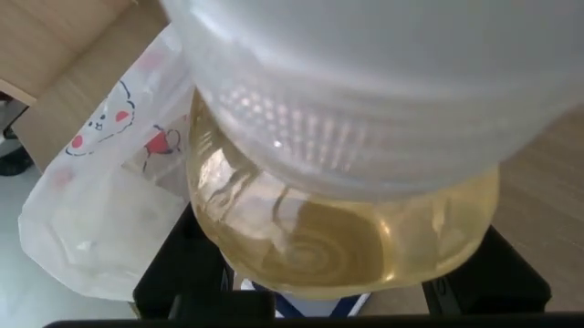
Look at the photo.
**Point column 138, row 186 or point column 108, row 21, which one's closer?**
point column 138, row 186

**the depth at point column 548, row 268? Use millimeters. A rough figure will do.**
256

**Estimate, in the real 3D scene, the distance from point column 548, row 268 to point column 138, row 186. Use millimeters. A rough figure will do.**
429

